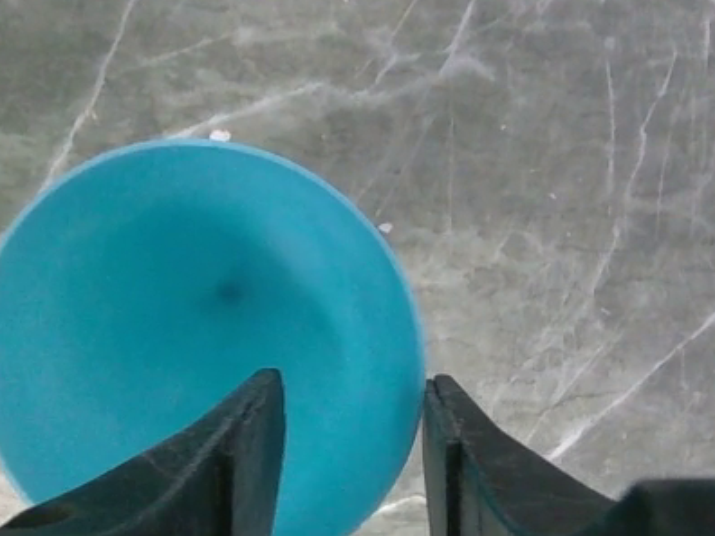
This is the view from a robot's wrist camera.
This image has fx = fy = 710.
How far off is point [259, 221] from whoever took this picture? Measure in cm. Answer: 16.4
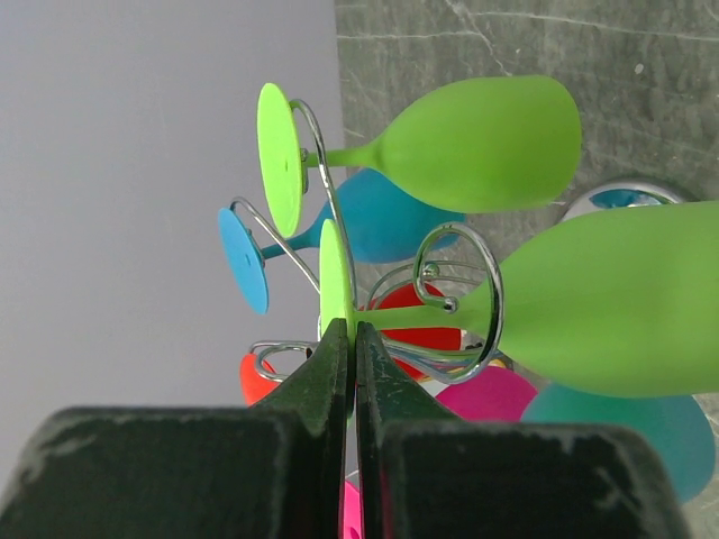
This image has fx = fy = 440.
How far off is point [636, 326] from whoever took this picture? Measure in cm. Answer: 14.6
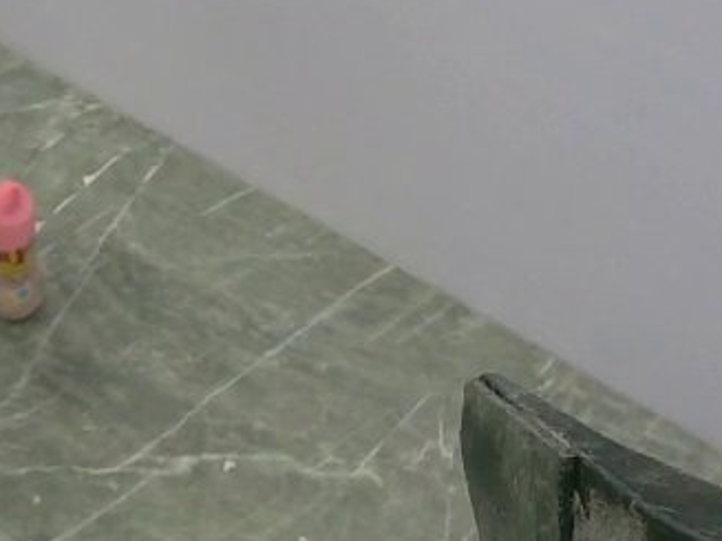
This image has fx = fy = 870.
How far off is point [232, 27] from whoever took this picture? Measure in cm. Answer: 71.3
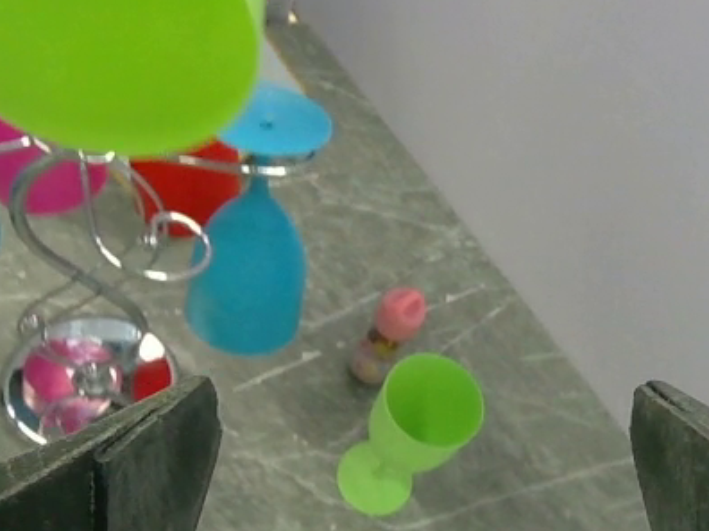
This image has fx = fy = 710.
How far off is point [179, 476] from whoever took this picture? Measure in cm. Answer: 12.9
